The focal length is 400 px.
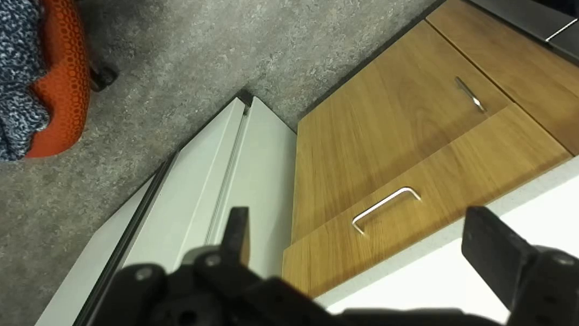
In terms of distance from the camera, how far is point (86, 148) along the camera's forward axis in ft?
4.84

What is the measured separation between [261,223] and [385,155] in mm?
293

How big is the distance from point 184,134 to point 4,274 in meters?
1.21

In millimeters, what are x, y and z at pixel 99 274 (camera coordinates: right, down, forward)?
(-472, 277, 969)

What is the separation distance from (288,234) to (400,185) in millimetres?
340

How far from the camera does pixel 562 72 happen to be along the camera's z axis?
1.827 feet

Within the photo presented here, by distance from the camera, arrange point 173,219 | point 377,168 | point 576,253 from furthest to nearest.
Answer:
point 173,219 > point 377,168 > point 576,253

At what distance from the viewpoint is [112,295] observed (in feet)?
0.32

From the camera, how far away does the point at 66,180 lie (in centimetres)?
154.3

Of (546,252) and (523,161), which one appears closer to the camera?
(546,252)

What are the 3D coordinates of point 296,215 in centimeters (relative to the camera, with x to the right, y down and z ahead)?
(1.5, 11.2, 84.6)

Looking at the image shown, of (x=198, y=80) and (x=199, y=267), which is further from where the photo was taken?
(x=198, y=80)

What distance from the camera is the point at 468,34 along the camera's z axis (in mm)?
823

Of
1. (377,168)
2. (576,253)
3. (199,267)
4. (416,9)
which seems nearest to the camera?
(199,267)

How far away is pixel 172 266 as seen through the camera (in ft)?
2.07

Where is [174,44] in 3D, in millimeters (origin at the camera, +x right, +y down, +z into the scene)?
(-365, -376, 1257)

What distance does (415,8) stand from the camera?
3.802ft

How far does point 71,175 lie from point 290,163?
36.92 inches

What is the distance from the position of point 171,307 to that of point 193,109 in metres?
1.32

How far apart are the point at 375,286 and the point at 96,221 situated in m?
1.43

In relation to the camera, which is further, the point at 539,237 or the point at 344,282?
the point at 344,282

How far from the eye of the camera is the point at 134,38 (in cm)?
125.3

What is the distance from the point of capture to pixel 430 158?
623mm
